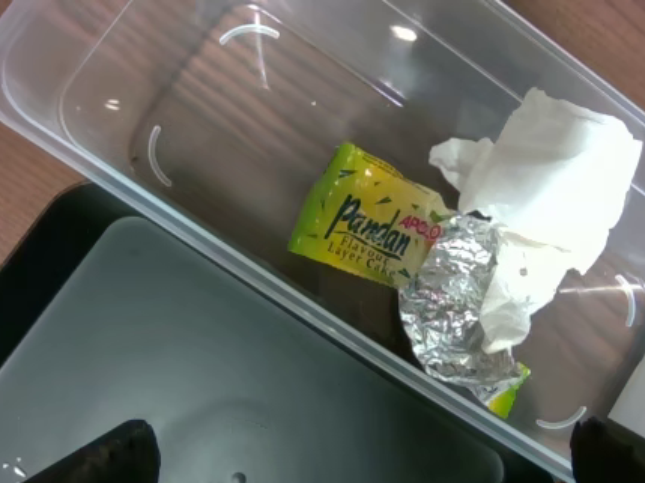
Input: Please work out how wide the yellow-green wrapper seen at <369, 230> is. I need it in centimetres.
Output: 6.4 centimeters
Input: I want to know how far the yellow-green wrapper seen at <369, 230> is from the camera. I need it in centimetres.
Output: 23.2 centimeters
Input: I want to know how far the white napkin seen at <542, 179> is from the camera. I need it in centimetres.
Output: 20.2 centimeters
